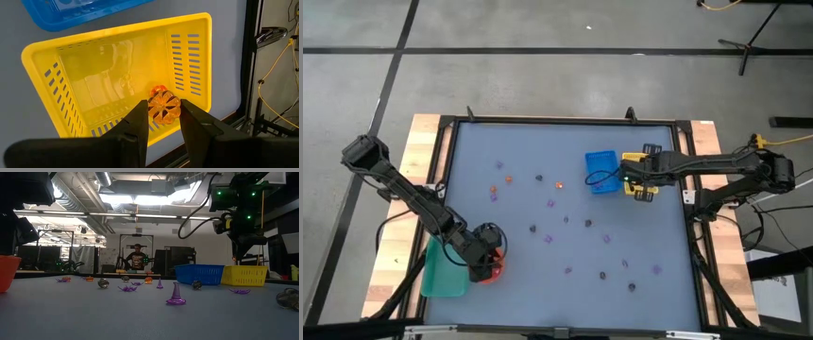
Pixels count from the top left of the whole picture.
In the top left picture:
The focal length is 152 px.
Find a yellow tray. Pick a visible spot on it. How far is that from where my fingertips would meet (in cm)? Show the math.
Where the fingertips would meet: at (163, 109), depth ≈ 10.9 cm
Yellow tray: at (116, 70), depth ≈ 17.2 cm
Forward = object depth − fingertip depth = 17.2 − 10.9 = 6.3 cm
Right of the fingertips ≈ -4.6 cm
Down from the fingertips ≈ -3.4 cm
Total distance = √(forward² + right² + down²) = √(6.3² + (-4.6)² + (-3.4)²) = 8.5 cm
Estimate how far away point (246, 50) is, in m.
0.272
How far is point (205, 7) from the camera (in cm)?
20.8
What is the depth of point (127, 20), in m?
0.163
